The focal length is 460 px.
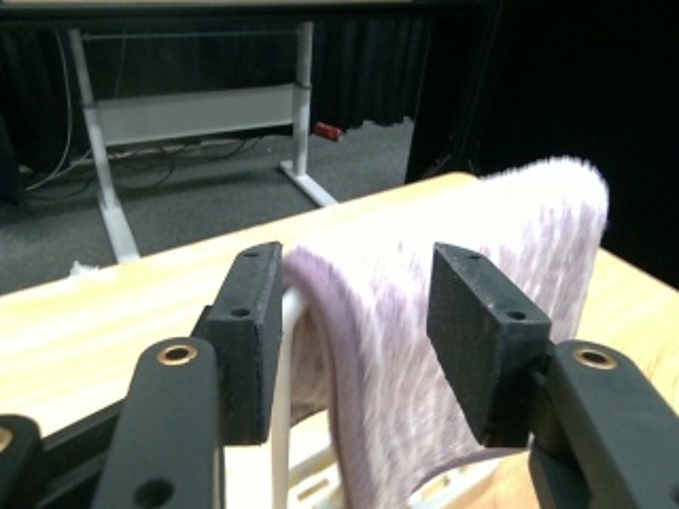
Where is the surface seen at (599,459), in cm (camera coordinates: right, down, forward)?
(3.0, 2.4, 5.4)

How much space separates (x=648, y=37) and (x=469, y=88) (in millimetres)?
448

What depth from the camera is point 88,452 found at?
0.060 meters

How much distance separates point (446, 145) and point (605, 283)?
3.717 ft

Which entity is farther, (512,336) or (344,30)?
(344,30)

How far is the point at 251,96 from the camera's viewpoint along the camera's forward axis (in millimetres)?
1658

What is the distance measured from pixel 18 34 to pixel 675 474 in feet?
6.428

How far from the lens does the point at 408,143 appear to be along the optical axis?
239.0cm

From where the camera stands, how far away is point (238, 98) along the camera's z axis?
5.368 ft

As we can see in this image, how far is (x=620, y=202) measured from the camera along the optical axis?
46.90 inches

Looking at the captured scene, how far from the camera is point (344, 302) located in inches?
5.35

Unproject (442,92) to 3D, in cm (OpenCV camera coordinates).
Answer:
(31.8, -50.4, 145.1)

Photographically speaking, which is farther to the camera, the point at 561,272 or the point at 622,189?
the point at 622,189

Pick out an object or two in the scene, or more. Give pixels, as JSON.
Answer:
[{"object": "rack post", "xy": [287, 423]}]

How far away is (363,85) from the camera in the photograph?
93.06 inches

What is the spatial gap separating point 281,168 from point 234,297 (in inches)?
75.71

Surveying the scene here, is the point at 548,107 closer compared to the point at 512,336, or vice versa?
the point at 512,336

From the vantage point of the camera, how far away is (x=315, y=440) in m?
0.281
